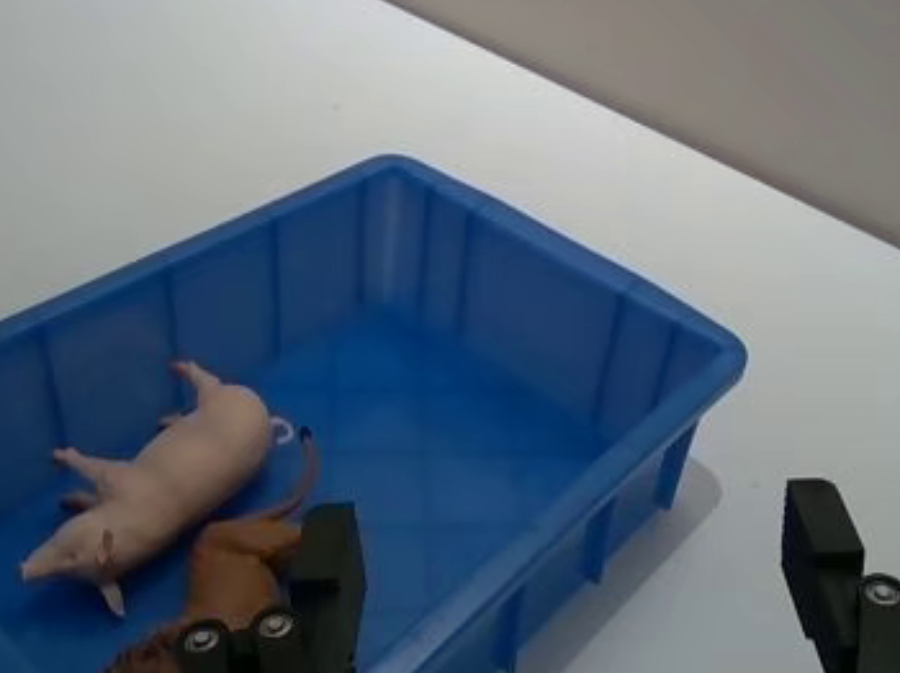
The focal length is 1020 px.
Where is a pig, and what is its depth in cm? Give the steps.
Pixel: (207, 453)
Endpoints: (48, 577), (228, 386)
Apparent span = √((228 - 48)² + (577 - 386)²) = 262 px
Real span ≈ 8.3 cm
Distance = focal length × real span / apparent span = 1020 × 8.3 / 262 = 32.3 cm
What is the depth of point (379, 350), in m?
0.432
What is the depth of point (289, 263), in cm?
40.0
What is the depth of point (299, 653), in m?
0.144
